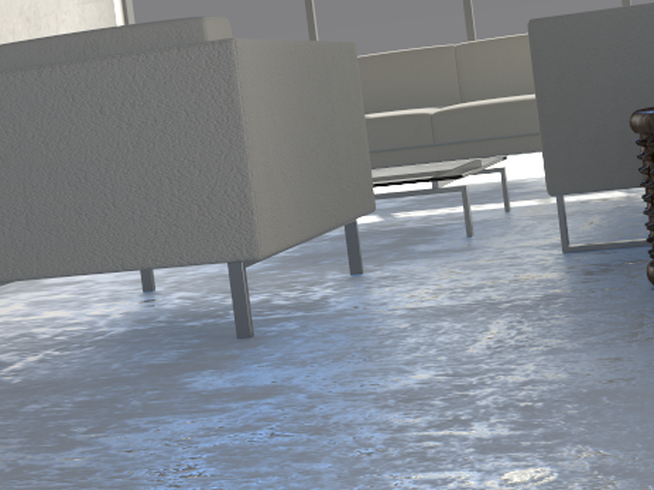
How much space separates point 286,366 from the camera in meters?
2.20

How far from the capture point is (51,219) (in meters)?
2.61

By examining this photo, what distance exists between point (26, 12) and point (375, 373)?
22.7ft

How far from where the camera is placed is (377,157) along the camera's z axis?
5292 mm

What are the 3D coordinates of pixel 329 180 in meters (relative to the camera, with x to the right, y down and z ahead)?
(0.01, -0.15, 2.89)

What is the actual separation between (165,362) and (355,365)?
1.41 feet

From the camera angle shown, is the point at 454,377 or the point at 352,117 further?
the point at 352,117

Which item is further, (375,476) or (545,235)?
(545,235)

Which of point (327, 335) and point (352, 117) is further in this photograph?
point (352, 117)

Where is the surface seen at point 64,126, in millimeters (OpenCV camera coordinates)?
(-534, -243, 2571)

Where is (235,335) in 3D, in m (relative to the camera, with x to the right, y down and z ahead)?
(-0.19, 0.18, 2.58)

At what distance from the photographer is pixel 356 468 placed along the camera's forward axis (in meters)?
1.54

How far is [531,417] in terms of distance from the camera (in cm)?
166

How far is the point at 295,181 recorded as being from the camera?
2.68 m

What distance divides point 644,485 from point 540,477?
0.12 m

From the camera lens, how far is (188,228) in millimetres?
2516

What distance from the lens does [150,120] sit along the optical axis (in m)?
2.51

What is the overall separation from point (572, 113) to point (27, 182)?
1297 millimetres

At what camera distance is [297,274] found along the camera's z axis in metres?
3.39

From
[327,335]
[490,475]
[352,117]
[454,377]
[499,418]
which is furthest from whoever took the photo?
[352,117]

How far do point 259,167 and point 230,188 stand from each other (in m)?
0.07

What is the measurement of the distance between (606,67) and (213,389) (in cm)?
140

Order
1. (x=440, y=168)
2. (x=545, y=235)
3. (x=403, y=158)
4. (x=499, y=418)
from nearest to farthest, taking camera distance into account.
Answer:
(x=499, y=418), (x=545, y=235), (x=440, y=168), (x=403, y=158)
